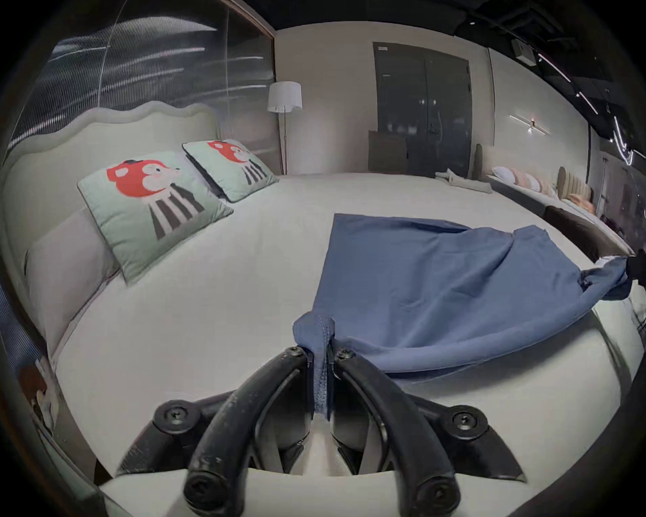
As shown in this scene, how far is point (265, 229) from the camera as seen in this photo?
0.470 m

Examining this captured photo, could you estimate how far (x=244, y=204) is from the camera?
2.288 ft

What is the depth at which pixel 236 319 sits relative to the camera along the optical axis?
9.15 inches

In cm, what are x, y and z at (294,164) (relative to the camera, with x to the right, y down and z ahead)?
(-41.3, -133.2, 254.3)

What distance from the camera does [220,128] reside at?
4.005 ft

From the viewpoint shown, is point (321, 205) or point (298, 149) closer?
point (321, 205)

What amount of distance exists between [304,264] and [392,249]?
15.1 centimetres

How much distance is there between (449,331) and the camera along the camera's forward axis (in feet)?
0.554

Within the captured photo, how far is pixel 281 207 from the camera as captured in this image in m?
0.619

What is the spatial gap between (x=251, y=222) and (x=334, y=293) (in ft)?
1.225

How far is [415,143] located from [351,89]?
1.152 m

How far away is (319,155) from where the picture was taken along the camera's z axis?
245.4cm

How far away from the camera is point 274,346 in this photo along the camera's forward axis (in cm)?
19.8

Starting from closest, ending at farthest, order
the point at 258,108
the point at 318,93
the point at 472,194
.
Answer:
1. the point at 472,194
2. the point at 258,108
3. the point at 318,93

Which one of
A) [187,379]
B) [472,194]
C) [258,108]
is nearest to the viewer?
[187,379]

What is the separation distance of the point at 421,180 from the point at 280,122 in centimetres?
224.6

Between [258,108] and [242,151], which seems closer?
[242,151]

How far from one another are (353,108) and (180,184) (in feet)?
8.352

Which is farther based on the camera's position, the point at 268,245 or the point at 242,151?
the point at 242,151

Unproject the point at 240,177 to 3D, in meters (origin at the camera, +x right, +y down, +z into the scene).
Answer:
(-0.376, -0.368, 0.782)

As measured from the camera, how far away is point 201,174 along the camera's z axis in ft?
2.429

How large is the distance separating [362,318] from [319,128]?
9.016 feet

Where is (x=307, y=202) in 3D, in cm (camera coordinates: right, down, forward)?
(-5.2, -18.7, 63.2)
